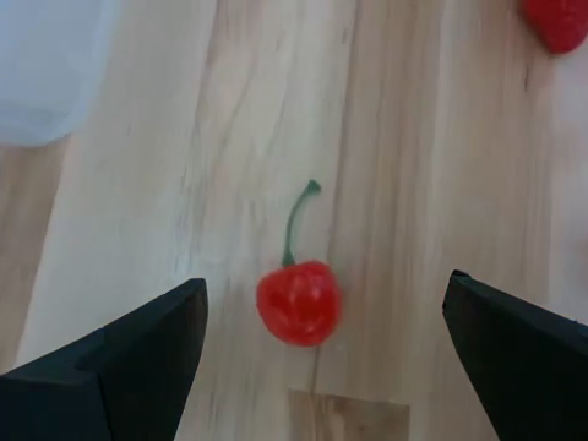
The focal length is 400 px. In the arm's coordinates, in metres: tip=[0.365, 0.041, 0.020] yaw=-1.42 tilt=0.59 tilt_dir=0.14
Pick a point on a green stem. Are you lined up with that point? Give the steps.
Green stem: pixel (289, 233)
Spot straight below the gripper: (320, 295)
Error right in the picture ≈ -0.009 m
Error up in the picture ≈ 0.023 m
Picture right, in the arm's axes = (cos(yaw), sin(yaw)) = (cos(-1.42), sin(-1.42)) = (0.150, -0.989)
Picture up, in the arm's axes = (-sin(yaw), cos(yaw)) = (0.989, 0.150)
Move = error right × picture right + error up × picture up = -0.009 × (0.150, -0.989) + 0.023 × (0.989, 0.150) = (0.021, 0.012) m
Goal = tip + move = (0.365, 0.041) + (0.021, 0.012) = (0.386, 0.053) m
Distance to move = √(0.021² + 0.012²) = 0.024 m
Lined up (within 0.02 m)? 0.024 ≥ 0.02, so no
